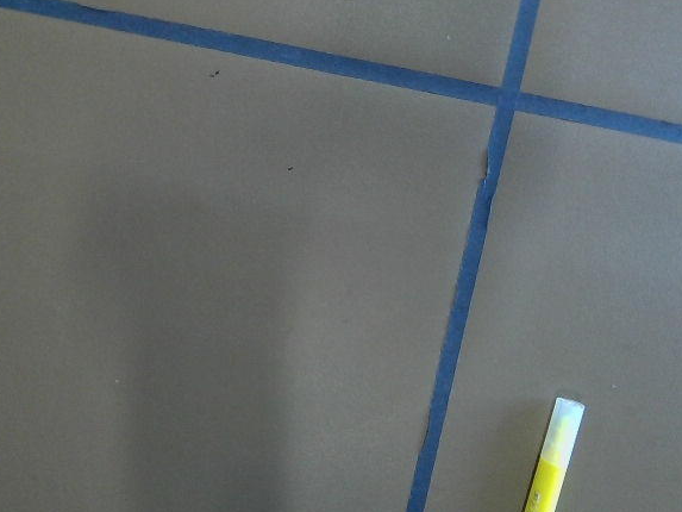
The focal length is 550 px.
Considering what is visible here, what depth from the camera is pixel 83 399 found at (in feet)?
1.05

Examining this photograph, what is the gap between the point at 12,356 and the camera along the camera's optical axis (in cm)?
31.7

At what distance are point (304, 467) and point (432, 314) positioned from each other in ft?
0.38

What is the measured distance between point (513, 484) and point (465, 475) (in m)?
0.03

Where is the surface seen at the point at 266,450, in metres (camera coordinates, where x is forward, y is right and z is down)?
(0.321, -0.044, 0.114)

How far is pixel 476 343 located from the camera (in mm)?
314

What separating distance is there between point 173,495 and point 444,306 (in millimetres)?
194

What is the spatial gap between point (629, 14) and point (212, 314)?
0.28m

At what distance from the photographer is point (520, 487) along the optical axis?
1.055 feet

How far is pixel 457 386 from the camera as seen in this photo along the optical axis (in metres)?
0.32

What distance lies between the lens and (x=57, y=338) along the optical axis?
1.037 ft

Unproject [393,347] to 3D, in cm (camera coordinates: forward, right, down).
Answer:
(31.5, 3.0, 5.2)

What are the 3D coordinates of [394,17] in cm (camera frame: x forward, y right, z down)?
(29.8, 2.9, -12.9)

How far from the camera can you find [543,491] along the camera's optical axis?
0.31 m

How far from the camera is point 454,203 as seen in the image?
307mm

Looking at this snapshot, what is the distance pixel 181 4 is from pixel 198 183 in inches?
3.80

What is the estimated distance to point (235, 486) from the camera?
0.32 metres

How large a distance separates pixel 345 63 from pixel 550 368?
207 millimetres
